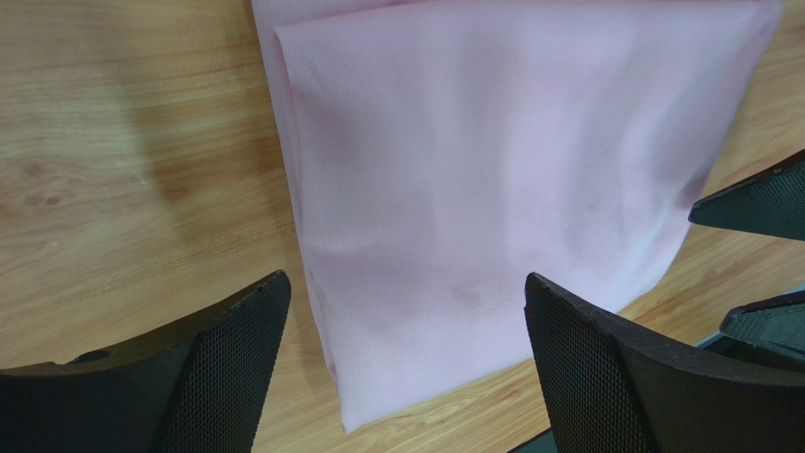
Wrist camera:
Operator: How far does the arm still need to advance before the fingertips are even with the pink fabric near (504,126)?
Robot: 0.06 meters
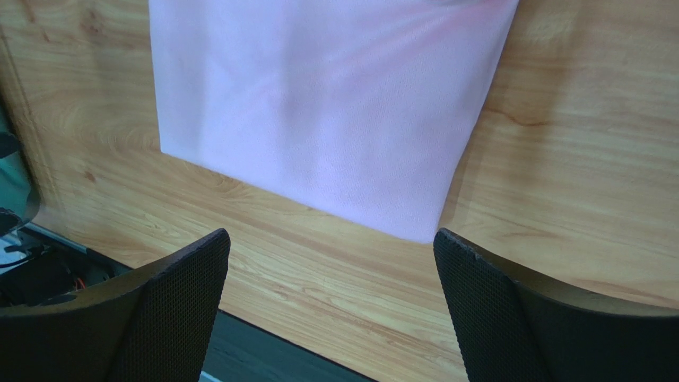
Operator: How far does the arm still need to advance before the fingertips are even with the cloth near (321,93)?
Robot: 0.10 meters
